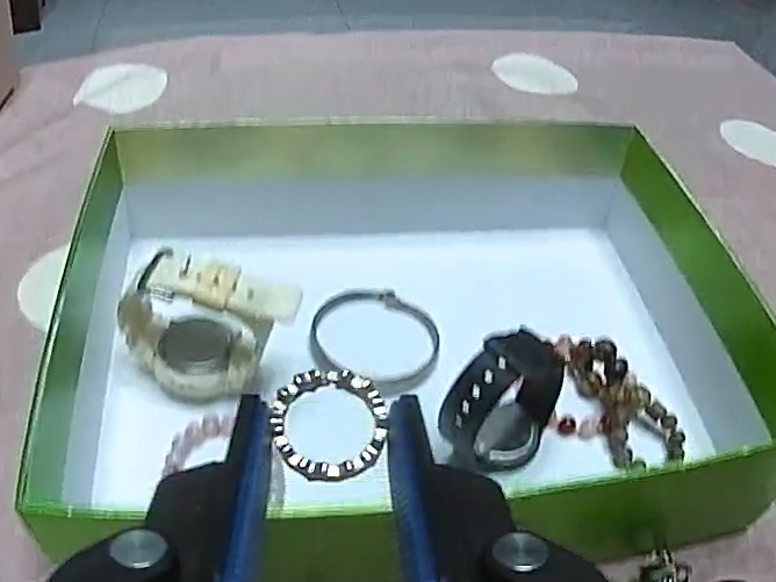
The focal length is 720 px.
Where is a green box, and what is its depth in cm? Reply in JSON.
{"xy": [322, 553], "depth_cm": 20.1}
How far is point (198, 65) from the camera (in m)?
0.529
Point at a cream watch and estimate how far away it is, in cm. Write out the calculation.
Location: (199, 354)
Opposite edges: (119, 301), (263, 353)
Span in the image = sqrt((263 - 119)^2 + (353 - 301)^2) = 153 px
Actual span ≈ 6.4 cm
Depth = focal length * actual span / span in the image = 720 * 6.4 / 153 = 30.1 cm
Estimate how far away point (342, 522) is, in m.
0.189
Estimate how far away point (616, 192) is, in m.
0.379
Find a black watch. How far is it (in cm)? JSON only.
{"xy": [483, 396], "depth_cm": 23.7}
